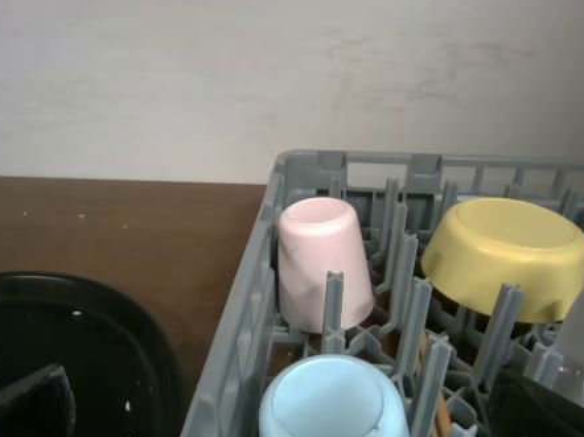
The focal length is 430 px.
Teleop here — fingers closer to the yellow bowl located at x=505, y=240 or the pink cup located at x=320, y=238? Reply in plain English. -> the pink cup
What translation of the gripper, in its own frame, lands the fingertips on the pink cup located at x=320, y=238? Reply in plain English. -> Measured from the fingertips in the end effector's frame, the pink cup located at x=320, y=238 lies 31 mm to the right, 56 mm down and 198 mm forward.
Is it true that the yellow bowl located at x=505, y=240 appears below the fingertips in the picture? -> No.
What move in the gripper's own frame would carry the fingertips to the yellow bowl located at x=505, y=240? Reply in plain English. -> Go 158 mm to the right, 56 mm down and 195 mm forward.
